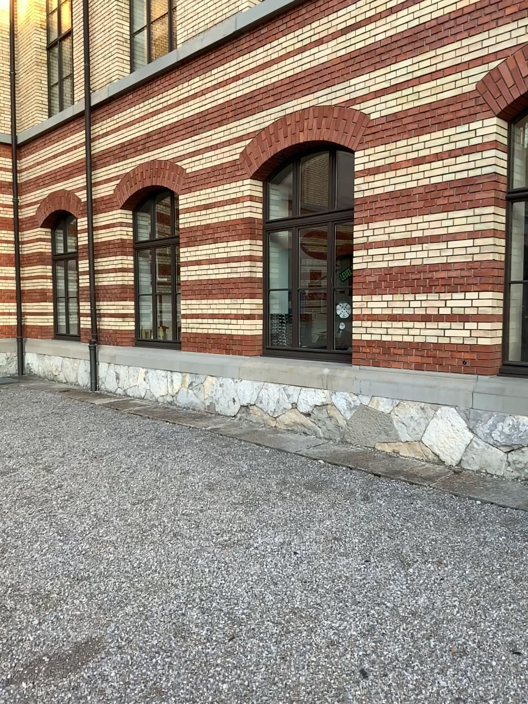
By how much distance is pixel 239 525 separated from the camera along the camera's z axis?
4.17 meters

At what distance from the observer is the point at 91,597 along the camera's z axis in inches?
125

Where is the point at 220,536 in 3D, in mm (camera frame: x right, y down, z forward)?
(-293, 1310, 3979)

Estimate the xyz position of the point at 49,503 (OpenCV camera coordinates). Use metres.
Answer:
(-1.65, 1.23, 4.51)

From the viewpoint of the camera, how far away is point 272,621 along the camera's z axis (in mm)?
2906

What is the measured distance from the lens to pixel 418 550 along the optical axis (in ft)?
12.3

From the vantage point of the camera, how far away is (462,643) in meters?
2.72

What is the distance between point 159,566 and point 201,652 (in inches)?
36.5

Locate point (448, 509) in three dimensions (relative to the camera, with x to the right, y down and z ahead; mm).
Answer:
(1421, 1261, 4469)

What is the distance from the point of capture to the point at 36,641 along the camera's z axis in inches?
108

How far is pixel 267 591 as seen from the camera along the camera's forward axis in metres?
3.21

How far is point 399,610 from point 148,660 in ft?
4.18

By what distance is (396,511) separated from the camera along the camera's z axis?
4.43 metres

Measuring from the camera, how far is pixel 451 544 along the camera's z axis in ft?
12.5
